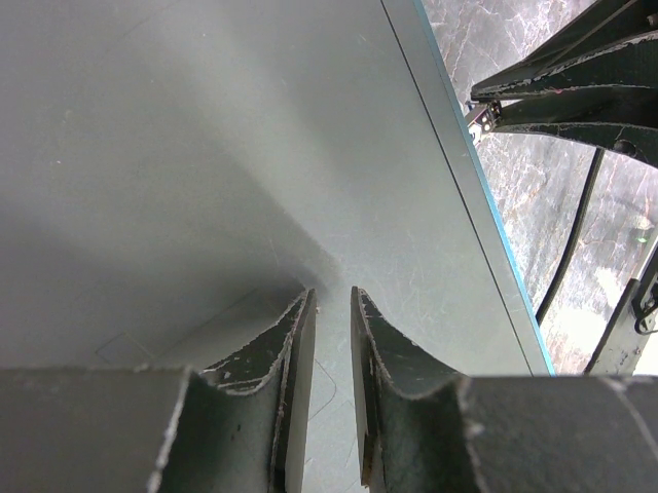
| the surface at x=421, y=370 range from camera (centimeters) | 8 |
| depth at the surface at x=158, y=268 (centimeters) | 12 |
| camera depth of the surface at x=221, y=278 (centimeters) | 13 |
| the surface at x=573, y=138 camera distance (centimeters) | 19 |
